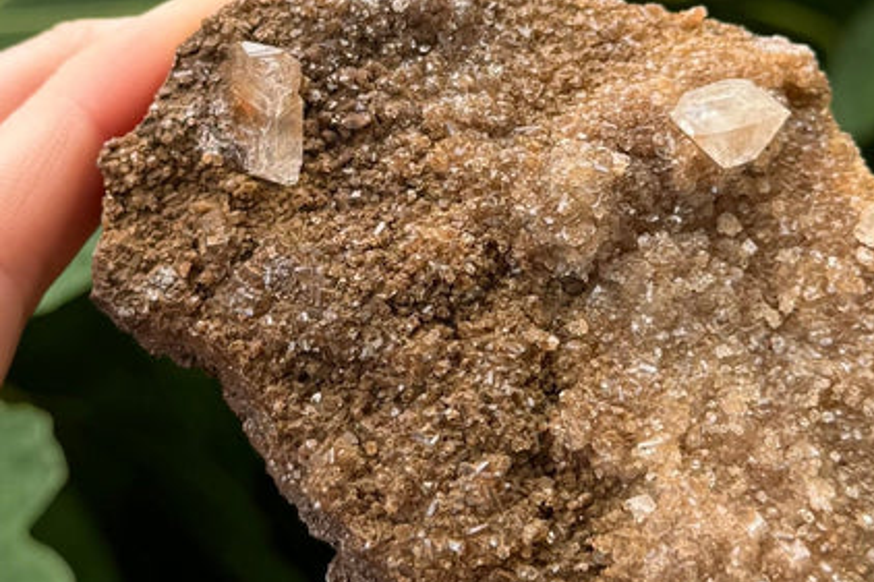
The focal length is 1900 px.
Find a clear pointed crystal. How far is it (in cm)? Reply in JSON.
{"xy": [266, 110], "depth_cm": 15.9}
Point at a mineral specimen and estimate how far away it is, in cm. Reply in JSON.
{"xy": [551, 351], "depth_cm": 15.8}
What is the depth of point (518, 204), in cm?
15.8
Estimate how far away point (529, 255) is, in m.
0.159
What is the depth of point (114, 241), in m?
0.159
